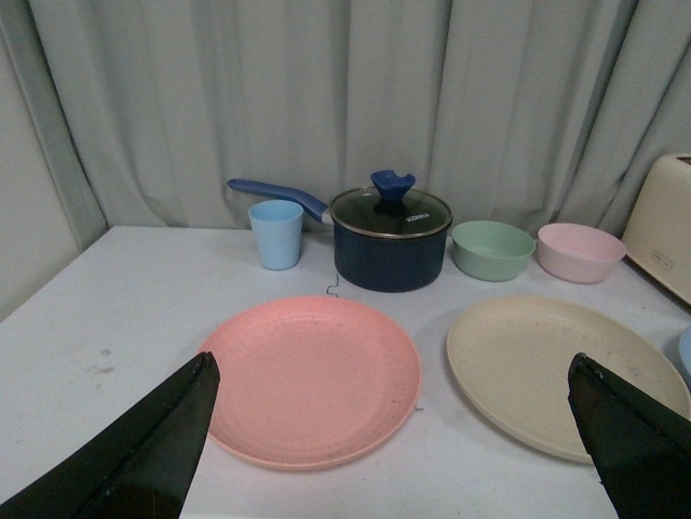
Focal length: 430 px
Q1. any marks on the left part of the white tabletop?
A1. Yes, there are a few faint brownish-grey smudges on it.

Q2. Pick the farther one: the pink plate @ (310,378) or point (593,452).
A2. pink plate @ (310,378)

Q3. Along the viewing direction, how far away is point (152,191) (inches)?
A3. 27.2

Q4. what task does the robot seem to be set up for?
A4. Probably handling or arranging kitchenware on a table.

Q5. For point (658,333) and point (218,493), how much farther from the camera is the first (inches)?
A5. 7.1

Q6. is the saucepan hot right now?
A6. Can't tell its temperature from a photo.

